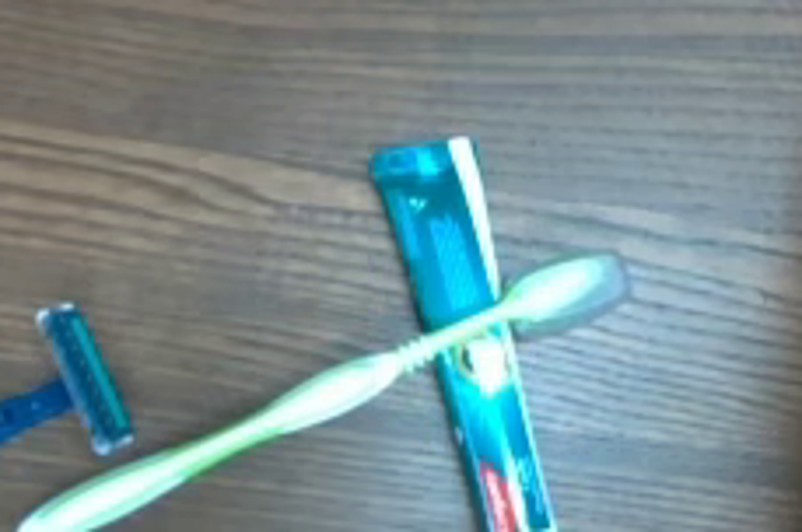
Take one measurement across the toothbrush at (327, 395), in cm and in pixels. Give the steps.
Physical size ≈ 18.9 cm
Edge pixels: (20, 526), (623, 269)
Apparent size = √((623 - 20)² + (526 - 269)²) = 655 px
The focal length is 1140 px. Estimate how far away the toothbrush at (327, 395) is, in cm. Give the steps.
Distance = focal length · physical size / apparent size = 1140 · 18.9 / 655 = 32.9 cm
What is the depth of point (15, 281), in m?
0.33
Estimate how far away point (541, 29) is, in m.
0.36
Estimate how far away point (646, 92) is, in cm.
36.9
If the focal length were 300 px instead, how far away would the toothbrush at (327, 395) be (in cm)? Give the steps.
Distance = focal length · physical size / apparent size = 300 · 18.9 / 655 = 8.7 cm
